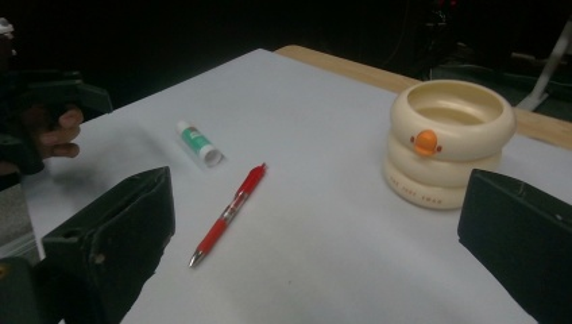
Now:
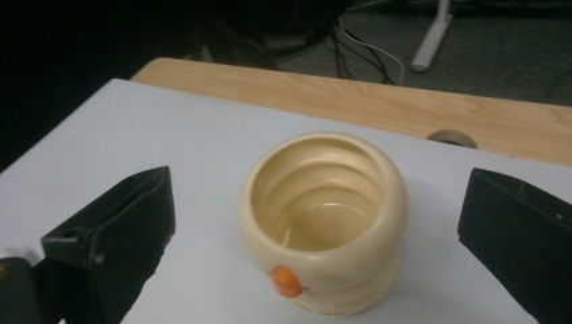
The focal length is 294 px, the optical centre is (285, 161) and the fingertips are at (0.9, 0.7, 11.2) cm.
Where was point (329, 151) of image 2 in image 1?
[453, 101]
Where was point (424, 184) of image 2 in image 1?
[513, 158]
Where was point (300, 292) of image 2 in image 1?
[432, 152]
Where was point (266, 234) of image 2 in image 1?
[417, 115]
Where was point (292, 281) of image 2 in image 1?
[433, 139]
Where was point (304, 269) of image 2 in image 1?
[443, 133]
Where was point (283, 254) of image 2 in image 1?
[430, 123]
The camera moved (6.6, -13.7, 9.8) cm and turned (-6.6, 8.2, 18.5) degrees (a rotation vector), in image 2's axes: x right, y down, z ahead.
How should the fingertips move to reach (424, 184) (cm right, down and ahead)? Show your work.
Match in image 1: (513, 158)
Lens distortion: small
Without the rotation = (513, 158) rotated by (6.6, -8.2, -18.5) degrees = (440, 65)
Disparity in y = 65 - 184 = -119 px
Pixels from centre = 65 - 161 = -96 px
Depth = (focal length * move down - pixels from centre * move ahead) / disparity = (294 * (-13.7) - (-96) * 9.8) / (-119) = (-4027.8 - (-940.8)) / (-119) = -3087 / (-119) = 25.9 cm
Right of the camera = (x - centre x) * depth / focal length = (424 - 285) * 25.9 / 294 = 12.2 cm
Down from the camera = (y - centre y) * depth / focal length = (184 - 161) * 25.9 / 294 = 2.0 cm
From the fingertips = (right, down, depth) - fingertips = (12.2, 2.0, 25.9) - (0.9, 0.7, 11.2) = (11.3, 1.3, 14.7) cm
Between the fingers? no
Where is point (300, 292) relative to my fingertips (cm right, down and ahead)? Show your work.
Match in image 1: (432, 152)
Lens distortion: small
Without the rotation = (432, 152) rotated by (6.6, -8.2, -18.5) degrees = (370, 82)
Disparity in y = 82 - 292 = -210 px
Pixels from centre = 82 - 161 = -79 px
Depth = (focal length * move down - pixels from centre * move ahead) / disparity = (294 * (-13.7) - (-79) * 9.8) / (-210) = (-4027.8 - (-774.2)) / (-210) = -3253.6 / (-210) = 15.5 cm
Right of the camera = (x - centre x) * depth / focal length = (300 - 285) * 15.5 / 294 = 0.8 cm
Down from the camera = (y - centre y) * depth / focal length = (292 - 161) * 15.5 / 294 = 6.9 cm
From the fingertips = (right, down, depth) - fingertips = (0.8, 6.9, 15.5) - (0.9, 0.7, 11.2) = (-0.1, 6.2, 4.3) cm
Between the fingers? no
